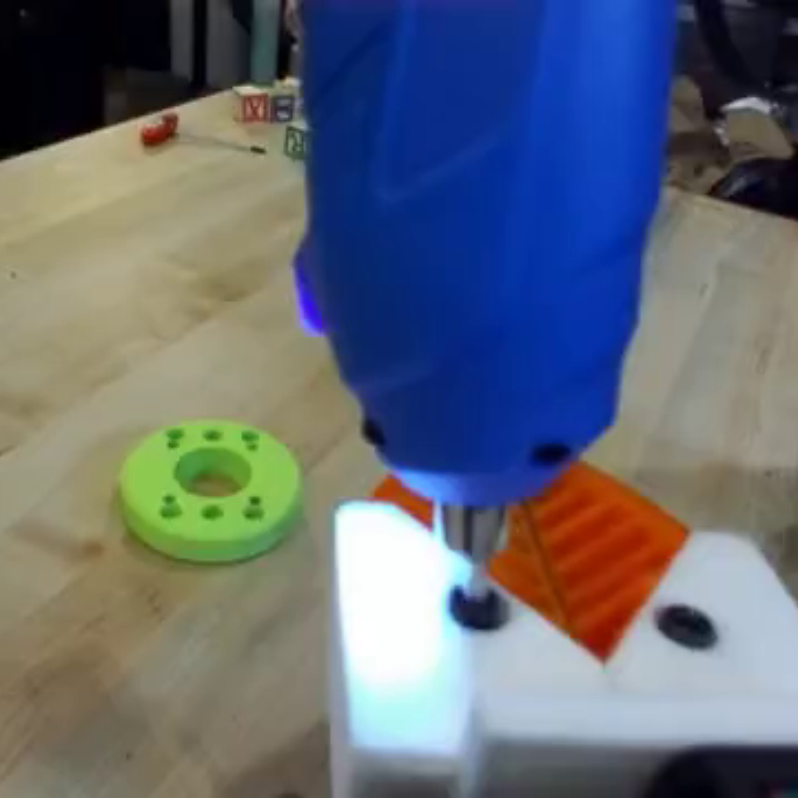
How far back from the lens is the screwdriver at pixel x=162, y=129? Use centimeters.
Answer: 83.1 centimeters.
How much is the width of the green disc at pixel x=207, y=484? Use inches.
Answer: 3.4 inches.
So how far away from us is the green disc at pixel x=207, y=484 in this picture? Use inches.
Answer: 16.4 inches.
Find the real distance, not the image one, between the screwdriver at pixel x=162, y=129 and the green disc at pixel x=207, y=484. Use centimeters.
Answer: 53.5 centimeters.
